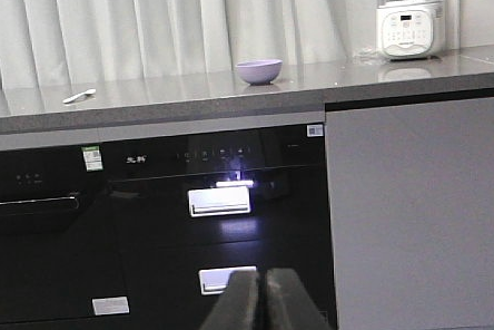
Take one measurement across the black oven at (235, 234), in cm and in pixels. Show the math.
Actual size: about 57.5 cm
Endpoints: (119, 245), (329, 226)
Size in pixels = sqrt((329 - 119)^2 + (245 - 226)^2) = 211 px
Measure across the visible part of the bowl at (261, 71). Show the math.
Actual size: about 11.5 cm
Endpoints: (237, 71), (279, 71)
Size in pixels = 279 - 237 = 42 px
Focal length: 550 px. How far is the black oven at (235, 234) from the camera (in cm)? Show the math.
Distance = focal length * actual size / size in pixels = 550 * 57.5 / 211 = 149.9 cm
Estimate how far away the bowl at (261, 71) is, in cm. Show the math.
Distance = focal length * actual size / size in pixels = 550 * 11.5 / 42 = 150.6 cm
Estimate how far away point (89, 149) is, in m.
1.439
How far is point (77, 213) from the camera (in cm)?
149.1
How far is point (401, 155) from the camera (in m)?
1.414
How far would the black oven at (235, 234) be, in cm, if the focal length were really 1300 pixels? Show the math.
Distance = focal length * actual size / size in pixels = 1300 * 57.5 / 211 = 354.3 cm
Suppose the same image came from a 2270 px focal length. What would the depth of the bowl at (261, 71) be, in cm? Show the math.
Distance = focal length * actual size / size in pixels = 2270 * 11.5 / 42 = 621.5 cm
